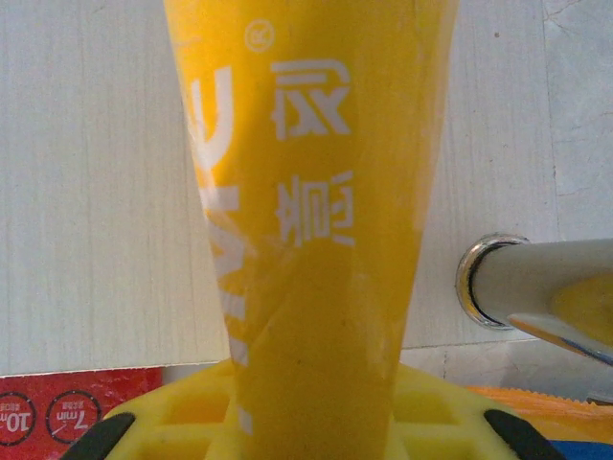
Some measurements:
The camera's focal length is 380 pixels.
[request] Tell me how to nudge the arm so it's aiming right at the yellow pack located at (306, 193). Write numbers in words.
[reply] One millimetre left, then fifty-five millimetres up.
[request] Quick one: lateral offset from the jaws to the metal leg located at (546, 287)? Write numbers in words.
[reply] Fifty-seven millimetres right.
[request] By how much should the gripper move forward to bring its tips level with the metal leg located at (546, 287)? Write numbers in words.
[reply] Seven millimetres.
